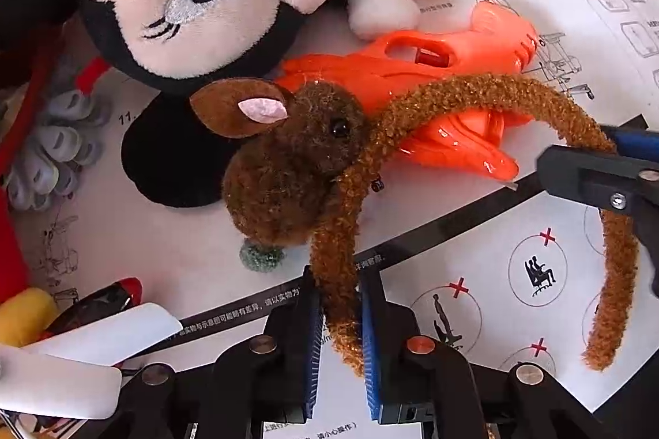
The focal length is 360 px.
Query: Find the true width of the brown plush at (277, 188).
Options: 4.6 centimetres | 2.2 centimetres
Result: 4.6 centimetres
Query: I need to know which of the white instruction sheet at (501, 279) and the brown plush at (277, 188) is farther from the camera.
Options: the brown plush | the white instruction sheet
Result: the white instruction sheet
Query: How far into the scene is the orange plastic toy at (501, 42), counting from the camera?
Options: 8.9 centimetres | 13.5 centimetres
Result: 13.5 centimetres
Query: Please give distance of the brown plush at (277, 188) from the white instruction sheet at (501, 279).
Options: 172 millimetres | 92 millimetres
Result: 92 millimetres
